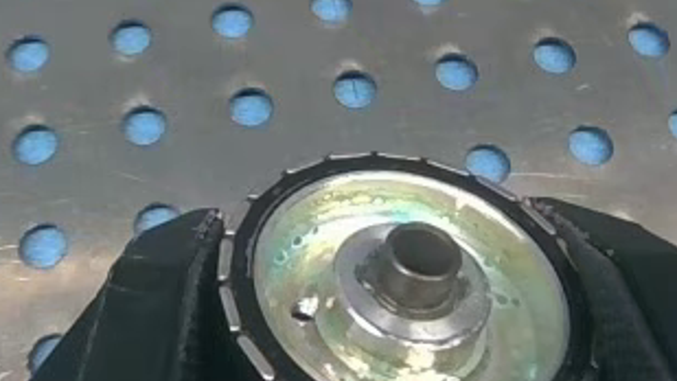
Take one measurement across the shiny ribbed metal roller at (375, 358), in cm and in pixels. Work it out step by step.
Real span ≈ 3.5 cm
Edges: (214, 349), (593, 371)
Span in pixels = √((593 - 214)² + (371 - 349)²) = 380 px
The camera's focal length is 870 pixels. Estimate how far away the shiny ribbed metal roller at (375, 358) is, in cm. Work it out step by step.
Distance = focal length × real span / span in pixels = 870 × 3.5 / 380 = 8.0 cm
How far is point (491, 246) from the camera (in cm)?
8.9
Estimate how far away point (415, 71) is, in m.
0.142
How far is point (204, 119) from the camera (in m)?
0.136
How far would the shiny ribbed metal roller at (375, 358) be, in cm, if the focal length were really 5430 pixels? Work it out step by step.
Distance = focal length × real span / span in pixels = 5430 × 3.5 / 380 = 50.0 cm
